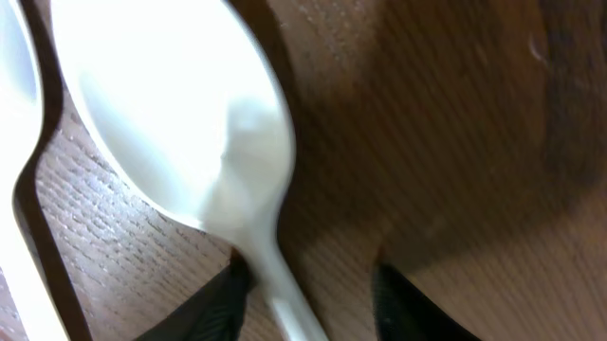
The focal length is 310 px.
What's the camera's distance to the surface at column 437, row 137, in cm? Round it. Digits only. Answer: 8
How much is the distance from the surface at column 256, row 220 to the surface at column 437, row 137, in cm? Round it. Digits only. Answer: 5
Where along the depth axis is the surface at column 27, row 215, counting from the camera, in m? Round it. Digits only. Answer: 0.08
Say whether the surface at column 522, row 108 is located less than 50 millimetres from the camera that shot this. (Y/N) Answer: N
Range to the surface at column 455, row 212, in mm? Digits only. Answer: 90
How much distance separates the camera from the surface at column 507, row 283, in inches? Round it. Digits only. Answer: 4
